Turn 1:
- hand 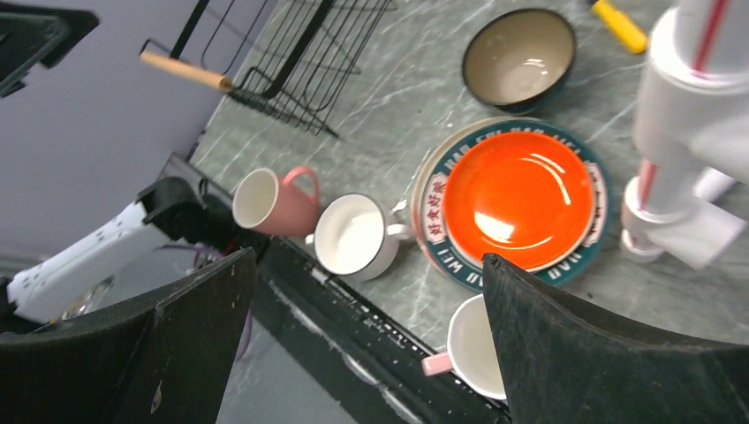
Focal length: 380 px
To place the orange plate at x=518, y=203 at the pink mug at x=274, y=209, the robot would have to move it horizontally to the left in the image.
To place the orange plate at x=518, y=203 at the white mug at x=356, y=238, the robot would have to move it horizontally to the left in the image.
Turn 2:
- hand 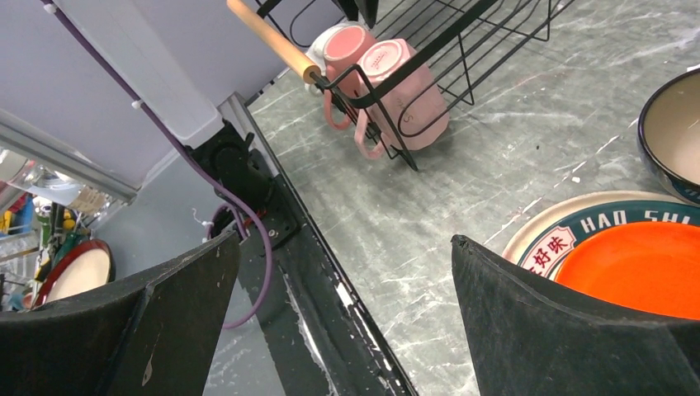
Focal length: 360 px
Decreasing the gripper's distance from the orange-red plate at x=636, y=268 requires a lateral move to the right.
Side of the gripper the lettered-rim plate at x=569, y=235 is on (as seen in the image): right
